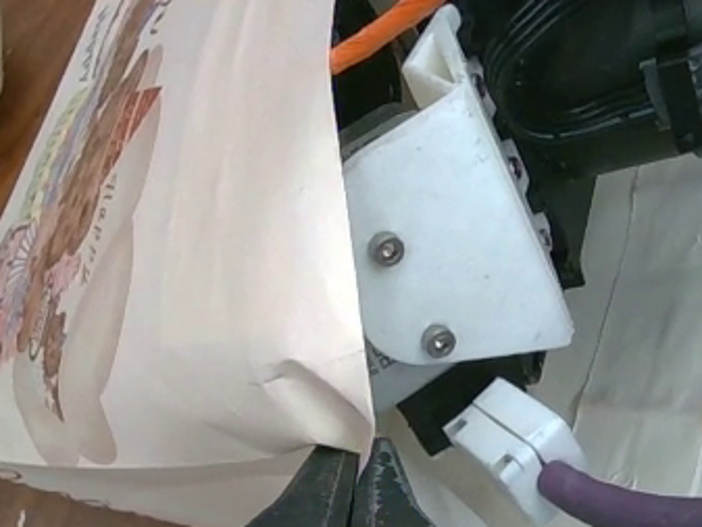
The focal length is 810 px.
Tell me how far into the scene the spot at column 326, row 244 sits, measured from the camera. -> about 129mm
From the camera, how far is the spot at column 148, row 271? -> about 165mm
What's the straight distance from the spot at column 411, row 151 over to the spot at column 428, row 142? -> about 3mm
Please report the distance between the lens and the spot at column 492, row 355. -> about 147mm
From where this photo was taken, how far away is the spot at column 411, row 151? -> about 143mm
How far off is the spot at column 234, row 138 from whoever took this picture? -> about 154mm
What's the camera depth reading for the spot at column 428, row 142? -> about 143mm
